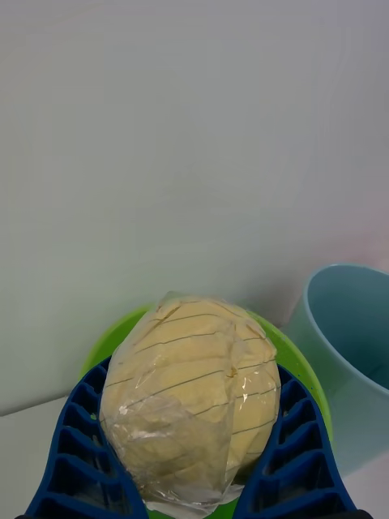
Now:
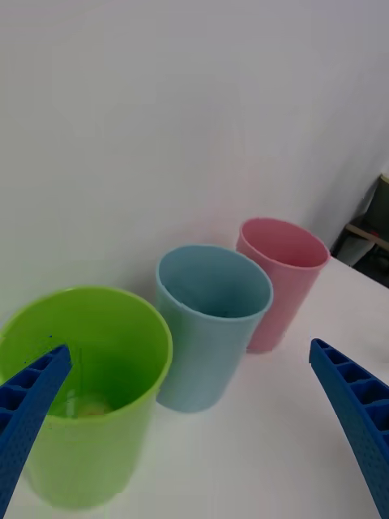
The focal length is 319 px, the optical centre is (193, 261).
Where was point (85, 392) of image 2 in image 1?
hidden
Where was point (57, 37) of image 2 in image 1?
out of view
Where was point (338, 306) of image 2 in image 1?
out of view
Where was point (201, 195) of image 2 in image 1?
[363, 199]
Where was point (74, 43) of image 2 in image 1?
out of view
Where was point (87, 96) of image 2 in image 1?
[262, 33]
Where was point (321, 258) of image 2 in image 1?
out of view
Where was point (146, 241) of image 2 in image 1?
[280, 246]
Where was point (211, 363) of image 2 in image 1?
[354, 444]
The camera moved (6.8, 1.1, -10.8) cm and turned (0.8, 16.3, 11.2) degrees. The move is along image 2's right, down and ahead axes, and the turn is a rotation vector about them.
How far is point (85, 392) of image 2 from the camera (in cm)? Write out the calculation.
Same point in image 1: hidden, so can't triangulate
Depth by eye ≈ 46.8 cm
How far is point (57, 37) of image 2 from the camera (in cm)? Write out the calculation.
Same point in image 1: out of view, so can't triangulate
Depth by eye ≈ 30.7 cm
